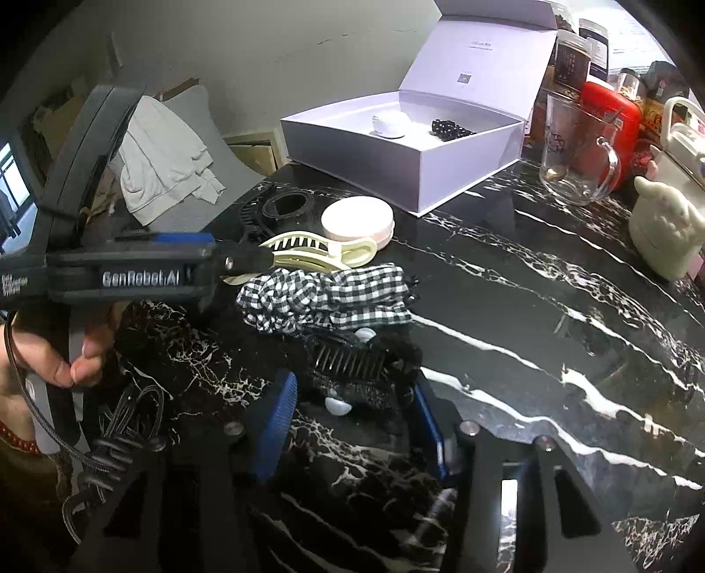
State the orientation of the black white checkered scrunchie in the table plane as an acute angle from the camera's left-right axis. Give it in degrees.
0

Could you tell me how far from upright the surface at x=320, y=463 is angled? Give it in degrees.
90

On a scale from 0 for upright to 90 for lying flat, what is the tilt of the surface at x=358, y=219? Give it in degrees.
89

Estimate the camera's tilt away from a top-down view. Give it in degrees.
41

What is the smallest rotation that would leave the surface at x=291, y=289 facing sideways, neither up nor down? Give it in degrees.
67

